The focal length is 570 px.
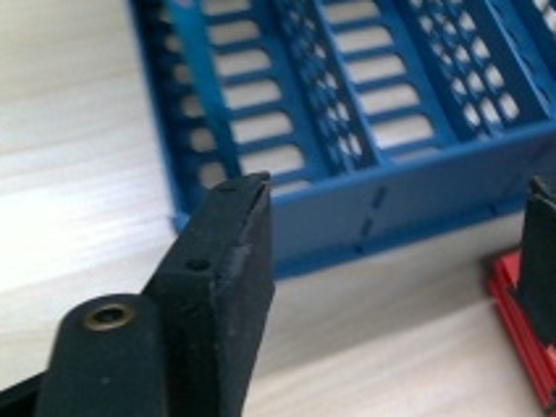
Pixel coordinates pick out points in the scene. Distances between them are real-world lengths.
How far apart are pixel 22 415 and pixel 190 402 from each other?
0.067 feet

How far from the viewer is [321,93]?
0.971 ft

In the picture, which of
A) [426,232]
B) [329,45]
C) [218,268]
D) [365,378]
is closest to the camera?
[218,268]

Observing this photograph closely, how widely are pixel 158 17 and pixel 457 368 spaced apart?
271 mm

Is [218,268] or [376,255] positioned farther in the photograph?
[376,255]

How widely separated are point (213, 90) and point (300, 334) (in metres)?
0.148

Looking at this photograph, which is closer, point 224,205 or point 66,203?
point 224,205

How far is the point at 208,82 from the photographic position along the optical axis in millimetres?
185

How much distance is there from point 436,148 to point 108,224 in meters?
0.188

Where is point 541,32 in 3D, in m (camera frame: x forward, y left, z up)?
(0.349, -0.172, 0.115)

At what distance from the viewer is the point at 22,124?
336 millimetres

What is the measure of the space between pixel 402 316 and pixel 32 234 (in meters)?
0.196

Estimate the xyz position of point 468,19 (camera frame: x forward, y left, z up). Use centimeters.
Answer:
(29.7, -10.4, 10.3)

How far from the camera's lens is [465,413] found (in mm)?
275

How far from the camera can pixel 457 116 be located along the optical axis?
0.326 m

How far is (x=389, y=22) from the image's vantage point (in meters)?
0.366

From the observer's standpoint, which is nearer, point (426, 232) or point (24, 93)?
point (426, 232)

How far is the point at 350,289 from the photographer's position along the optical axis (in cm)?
29.9

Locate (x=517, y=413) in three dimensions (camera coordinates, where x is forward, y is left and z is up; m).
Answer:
(0.275, -0.120, -0.103)

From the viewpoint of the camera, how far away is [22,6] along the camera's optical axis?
36.9cm

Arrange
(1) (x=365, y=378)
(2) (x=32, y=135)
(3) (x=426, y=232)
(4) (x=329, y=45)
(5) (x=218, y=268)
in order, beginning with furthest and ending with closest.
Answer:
(2) (x=32, y=135), (3) (x=426, y=232), (1) (x=365, y=378), (4) (x=329, y=45), (5) (x=218, y=268)

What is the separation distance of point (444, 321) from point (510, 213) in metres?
0.077

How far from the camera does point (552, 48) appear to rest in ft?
1.127
